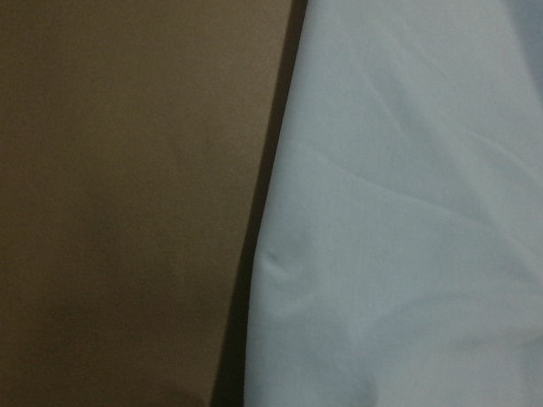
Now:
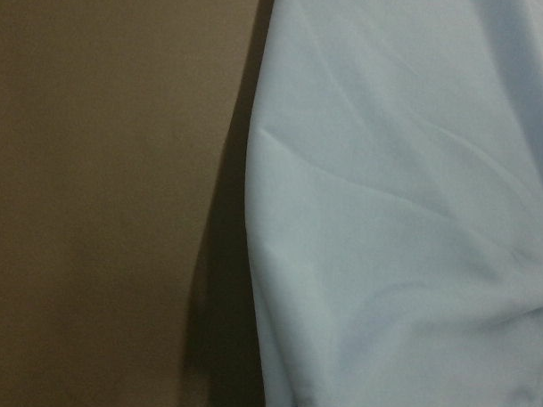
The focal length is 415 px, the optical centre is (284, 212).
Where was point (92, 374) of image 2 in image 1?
[125, 393]
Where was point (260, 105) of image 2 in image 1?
[294, 110]
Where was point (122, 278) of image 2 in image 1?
[156, 291]
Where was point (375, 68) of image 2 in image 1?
[410, 71]
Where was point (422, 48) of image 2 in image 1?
[456, 50]
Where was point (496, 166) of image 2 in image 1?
[534, 172]
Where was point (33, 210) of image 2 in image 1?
[65, 221]
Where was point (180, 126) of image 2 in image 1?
[214, 133]
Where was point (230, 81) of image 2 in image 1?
[264, 86]
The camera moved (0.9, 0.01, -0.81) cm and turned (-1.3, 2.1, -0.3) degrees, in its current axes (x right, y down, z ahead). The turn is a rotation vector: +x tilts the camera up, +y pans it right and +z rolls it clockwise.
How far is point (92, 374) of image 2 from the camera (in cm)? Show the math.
Match in image 1: (125, 393)
Lens distortion: small
Corrected for the turn = (125, 393) rotated by (1.3, -2.1, 0.3) degrees = (108, 384)
Parallax in x = 108 - 92 = 16 px
Pixels from centre = 108 - 284 = -176 px
Depth = (focal length * move right - pixels from centre * move ahead) / parallax = (415 * 0.9 - (-176) * (-0.81)) / 16 = (373.5 - 142.56) / 16 = 230.94 / 16 = 14.4 cm
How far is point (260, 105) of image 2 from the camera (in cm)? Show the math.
Match in image 1: (294, 110)
Lens distortion: small
Corrected for the turn = (294, 110) rotated by (1.3, -2.1, 0.3) degrees = (279, 100)
Parallax in x = 279 - 260 = 19 px
Pixels from centre = 279 - 284 = -5 px
Depth = (focal length * move right - pixels from centre * move ahead) / parallax = (415 * 0.9 - (-5) * (-0.81)) / 19 = (373.5 - 4.05) / 19 = 369.45 / 19 = 19.4 cm
